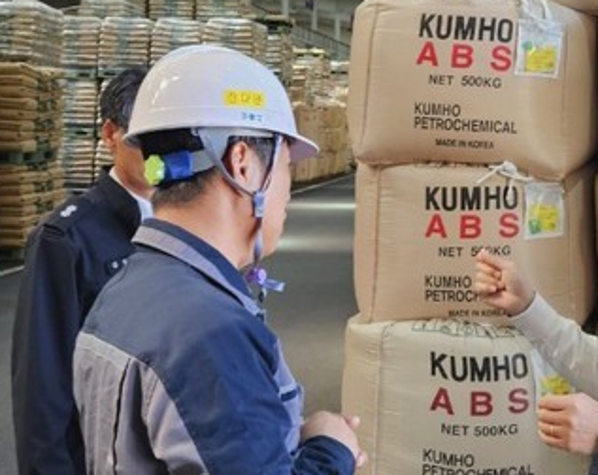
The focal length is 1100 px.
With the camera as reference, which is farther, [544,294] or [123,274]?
[544,294]

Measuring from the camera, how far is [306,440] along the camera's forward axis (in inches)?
57.3

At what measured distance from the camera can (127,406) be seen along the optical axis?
133 centimetres

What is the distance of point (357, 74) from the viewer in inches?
155

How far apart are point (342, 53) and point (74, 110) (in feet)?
78.4

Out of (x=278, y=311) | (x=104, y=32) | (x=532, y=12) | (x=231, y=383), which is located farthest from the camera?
(x=104, y=32)

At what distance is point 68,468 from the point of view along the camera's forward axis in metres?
2.15

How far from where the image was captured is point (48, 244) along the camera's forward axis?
2202 millimetres

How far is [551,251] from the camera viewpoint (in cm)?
390

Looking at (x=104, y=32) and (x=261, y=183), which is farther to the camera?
(x=104, y=32)

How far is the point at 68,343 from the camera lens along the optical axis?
85.8 inches

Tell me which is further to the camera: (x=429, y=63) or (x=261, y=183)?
(x=429, y=63)

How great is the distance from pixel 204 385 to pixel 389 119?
272 centimetres

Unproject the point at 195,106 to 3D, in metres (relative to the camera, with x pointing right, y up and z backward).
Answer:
(-0.13, 0.17, -1.43)

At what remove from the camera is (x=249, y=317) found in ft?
4.39

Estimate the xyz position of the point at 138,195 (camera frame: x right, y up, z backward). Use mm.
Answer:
(-330, 87, -2330)

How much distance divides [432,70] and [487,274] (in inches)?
65.8

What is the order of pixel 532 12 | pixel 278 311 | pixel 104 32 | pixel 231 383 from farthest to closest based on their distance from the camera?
pixel 104 32, pixel 278 311, pixel 532 12, pixel 231 383

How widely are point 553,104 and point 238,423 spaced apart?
2835mm

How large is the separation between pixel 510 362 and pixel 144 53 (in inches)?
417

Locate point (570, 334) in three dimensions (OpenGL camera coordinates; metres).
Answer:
(0.57, -0.20, -2.27)

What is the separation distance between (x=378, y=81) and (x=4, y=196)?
7578mm

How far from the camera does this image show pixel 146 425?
4.35 ft
